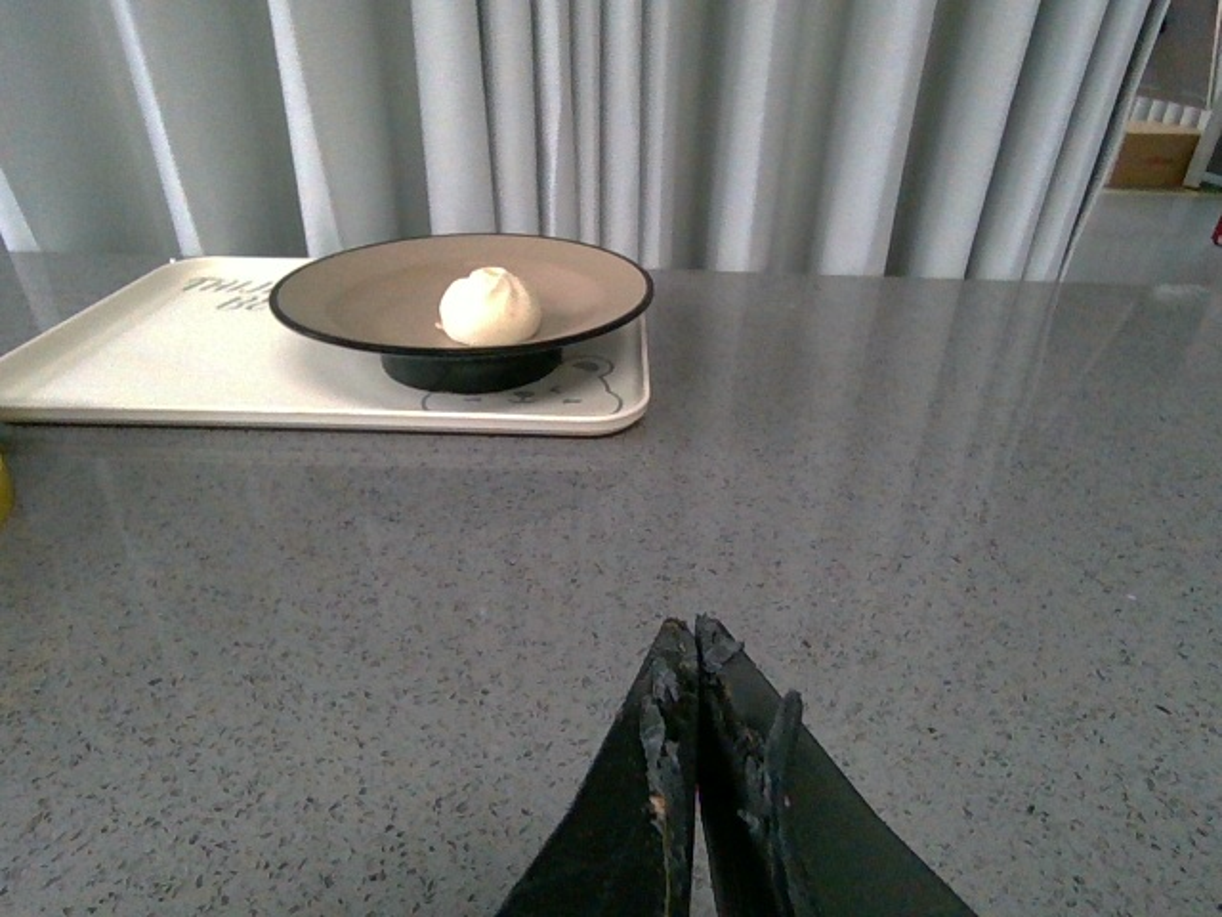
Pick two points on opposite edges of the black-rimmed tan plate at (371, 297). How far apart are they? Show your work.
Real span ≈ 19.9 cm
Edges: (273, 314), (638, 314)
Span in the image = 638 − 273 = 365 px
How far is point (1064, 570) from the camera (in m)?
0.317
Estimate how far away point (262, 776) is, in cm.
22.3
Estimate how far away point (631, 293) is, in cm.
47.1
